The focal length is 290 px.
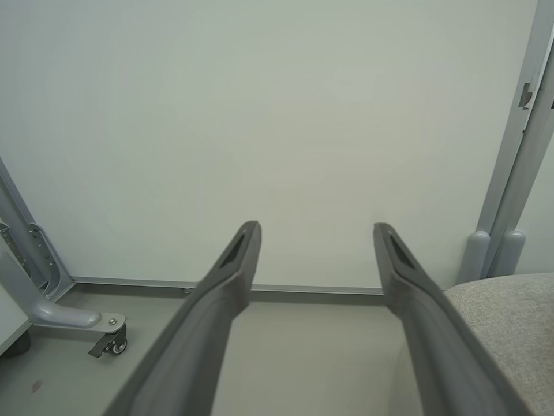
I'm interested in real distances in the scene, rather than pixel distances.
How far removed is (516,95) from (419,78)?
0.153m

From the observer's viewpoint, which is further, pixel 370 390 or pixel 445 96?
pixel 370 390

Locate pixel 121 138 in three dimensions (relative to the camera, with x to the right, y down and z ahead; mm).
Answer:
(-282, -126, 541)

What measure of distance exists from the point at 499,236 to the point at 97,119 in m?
0.776

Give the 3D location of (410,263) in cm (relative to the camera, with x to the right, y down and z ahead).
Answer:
(4.1, 1.7, 8.3)

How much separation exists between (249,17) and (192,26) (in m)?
0.088

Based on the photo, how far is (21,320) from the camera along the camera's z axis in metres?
0.620

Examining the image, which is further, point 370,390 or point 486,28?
point 370,390

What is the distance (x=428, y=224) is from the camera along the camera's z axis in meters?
0.515

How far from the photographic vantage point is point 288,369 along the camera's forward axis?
1.818 ft

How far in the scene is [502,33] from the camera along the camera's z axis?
35.3cm

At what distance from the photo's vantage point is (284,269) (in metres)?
0.631

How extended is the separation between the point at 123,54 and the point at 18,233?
507 millimetres

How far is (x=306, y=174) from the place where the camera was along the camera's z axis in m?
0.510

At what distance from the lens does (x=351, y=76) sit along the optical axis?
1.372ft

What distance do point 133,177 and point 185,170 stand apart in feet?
0.365

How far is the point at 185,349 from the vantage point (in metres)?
0.067

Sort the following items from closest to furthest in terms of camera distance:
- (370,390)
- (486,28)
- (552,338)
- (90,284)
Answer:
(552,338) → (486,28) → (370,390) → (90,284)

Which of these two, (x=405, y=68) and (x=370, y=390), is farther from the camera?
(x=370, y=390)

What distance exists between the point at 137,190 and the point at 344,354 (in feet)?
1.752

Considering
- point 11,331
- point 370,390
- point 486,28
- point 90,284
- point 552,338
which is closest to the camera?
point 552,338

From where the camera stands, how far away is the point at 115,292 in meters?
0.807

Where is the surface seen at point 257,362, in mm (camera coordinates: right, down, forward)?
(-39, 314, 577)
